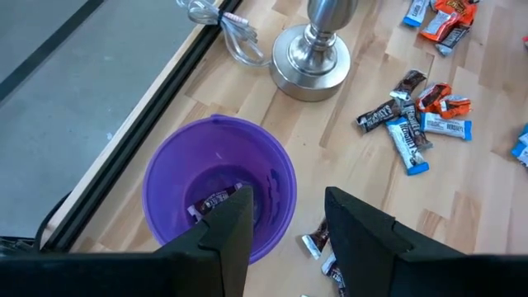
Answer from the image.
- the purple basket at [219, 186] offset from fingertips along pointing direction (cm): 23.6
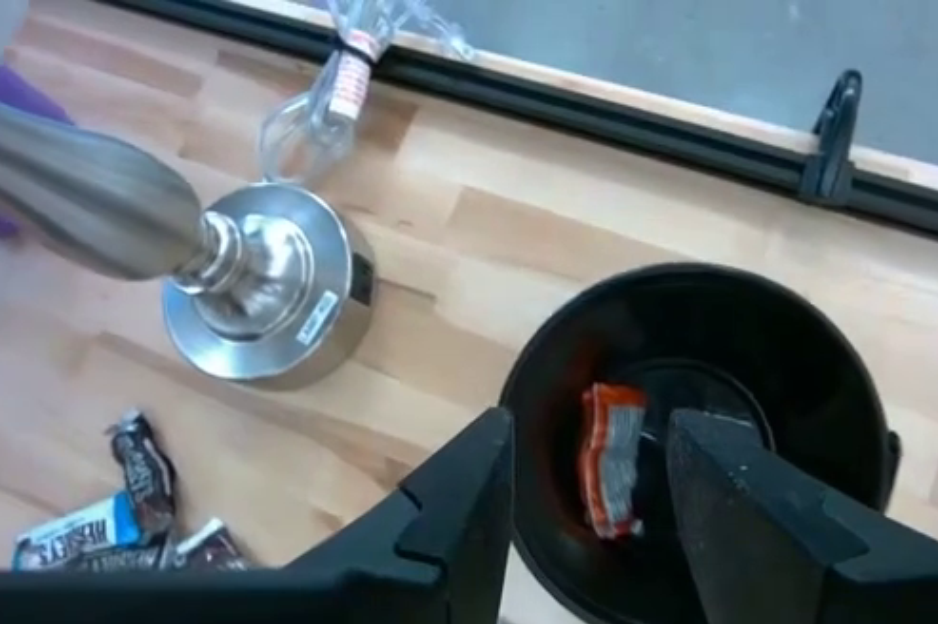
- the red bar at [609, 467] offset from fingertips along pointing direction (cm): 19.1
